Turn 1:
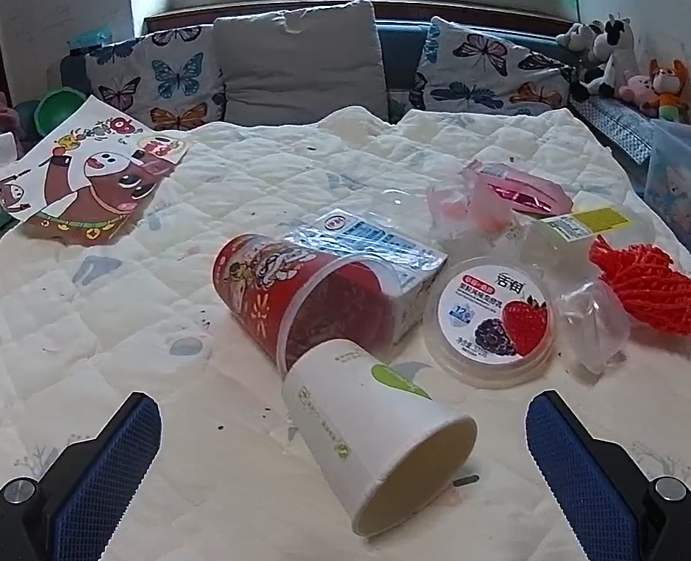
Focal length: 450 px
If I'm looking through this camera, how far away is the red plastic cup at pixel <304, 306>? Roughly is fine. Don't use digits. nine inches
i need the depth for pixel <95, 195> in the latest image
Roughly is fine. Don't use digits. eighteen inches
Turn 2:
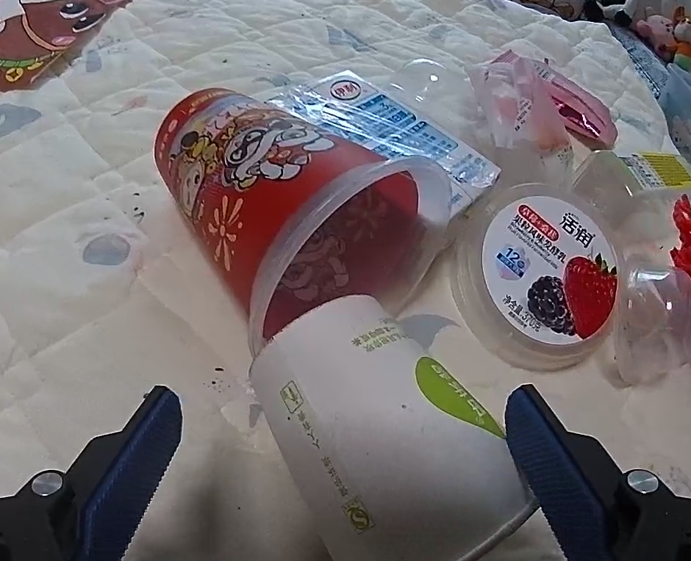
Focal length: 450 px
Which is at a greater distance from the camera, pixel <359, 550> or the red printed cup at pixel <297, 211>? the red printed cup at pixel <297, 211>
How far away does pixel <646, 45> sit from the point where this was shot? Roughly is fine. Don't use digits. forty-four inches
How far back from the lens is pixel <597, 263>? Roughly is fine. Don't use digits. eight inches
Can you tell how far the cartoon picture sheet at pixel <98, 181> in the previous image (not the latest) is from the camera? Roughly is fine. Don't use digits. nineteen inches
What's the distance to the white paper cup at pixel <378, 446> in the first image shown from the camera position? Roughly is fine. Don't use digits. seven inches
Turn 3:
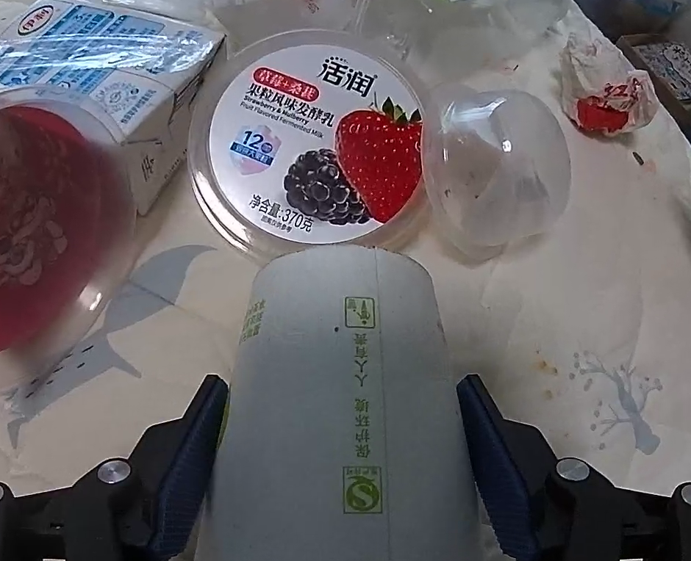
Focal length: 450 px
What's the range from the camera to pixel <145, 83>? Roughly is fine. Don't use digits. five inches
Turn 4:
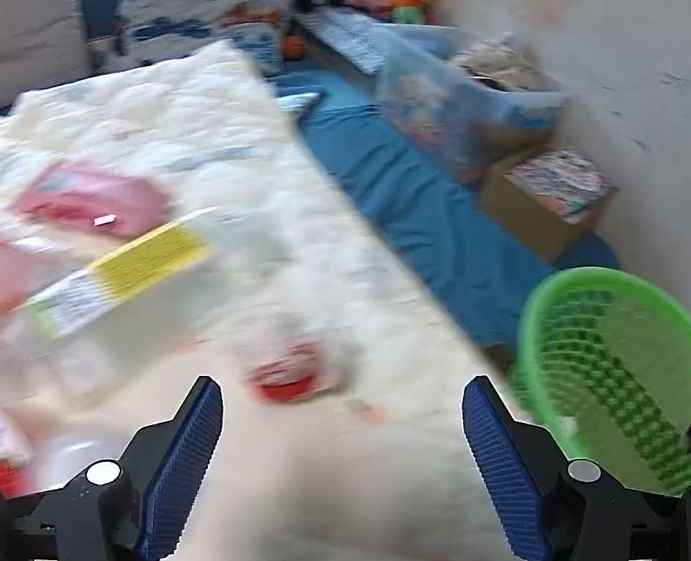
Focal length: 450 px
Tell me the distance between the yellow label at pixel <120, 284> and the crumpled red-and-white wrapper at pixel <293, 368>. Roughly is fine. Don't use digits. four inches
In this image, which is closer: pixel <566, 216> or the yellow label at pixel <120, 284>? the yellow label at pixel <120, 284>
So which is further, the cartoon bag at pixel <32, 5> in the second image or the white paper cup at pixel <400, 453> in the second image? the cartoon bag
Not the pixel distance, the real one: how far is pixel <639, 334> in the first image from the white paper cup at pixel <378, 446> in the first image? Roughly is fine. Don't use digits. ten inches
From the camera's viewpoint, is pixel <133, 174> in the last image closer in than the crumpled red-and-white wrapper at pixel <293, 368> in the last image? no
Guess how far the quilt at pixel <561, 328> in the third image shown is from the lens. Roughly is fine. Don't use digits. seven inches
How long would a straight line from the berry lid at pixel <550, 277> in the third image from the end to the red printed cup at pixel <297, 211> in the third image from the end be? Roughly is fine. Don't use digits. five inches
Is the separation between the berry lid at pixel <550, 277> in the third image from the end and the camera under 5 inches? no
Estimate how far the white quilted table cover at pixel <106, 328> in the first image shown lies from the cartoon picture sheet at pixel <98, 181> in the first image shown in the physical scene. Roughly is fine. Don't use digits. ten inches
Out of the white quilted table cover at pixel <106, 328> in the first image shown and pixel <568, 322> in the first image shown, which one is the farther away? the white quilted table cover at pixel <106, 328> in the first image shown
